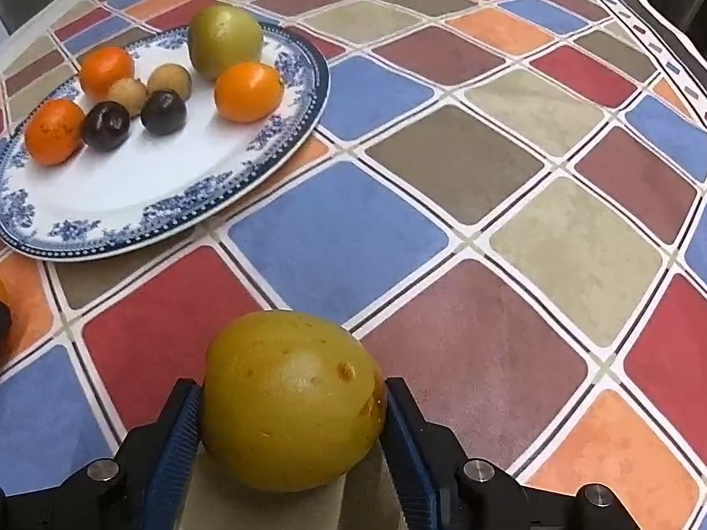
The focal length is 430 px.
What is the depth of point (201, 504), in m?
0.123
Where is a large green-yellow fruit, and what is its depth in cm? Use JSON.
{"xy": [292, 413], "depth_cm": 9.7}
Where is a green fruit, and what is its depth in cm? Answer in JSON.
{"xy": [222, 39], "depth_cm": 21.8}
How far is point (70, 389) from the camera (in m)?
0.152
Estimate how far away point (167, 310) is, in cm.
16.6
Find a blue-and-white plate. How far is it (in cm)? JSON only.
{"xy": [91, 206], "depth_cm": 20.3}
